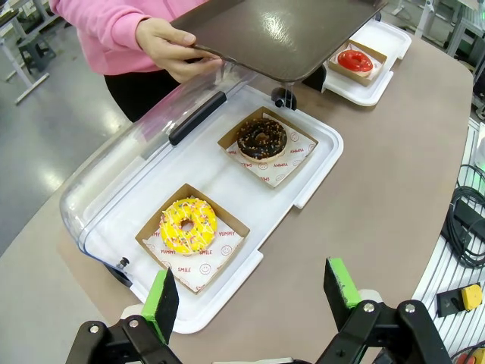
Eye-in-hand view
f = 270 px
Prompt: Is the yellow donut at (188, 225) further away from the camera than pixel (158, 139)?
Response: yes

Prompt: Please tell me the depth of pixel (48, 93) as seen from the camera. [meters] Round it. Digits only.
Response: 2.13

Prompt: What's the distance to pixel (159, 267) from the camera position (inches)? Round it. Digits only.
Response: 17

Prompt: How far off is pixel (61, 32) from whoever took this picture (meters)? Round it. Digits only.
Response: 2.84

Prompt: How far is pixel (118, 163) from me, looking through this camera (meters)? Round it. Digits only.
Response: 0.32

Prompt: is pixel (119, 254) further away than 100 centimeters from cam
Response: no

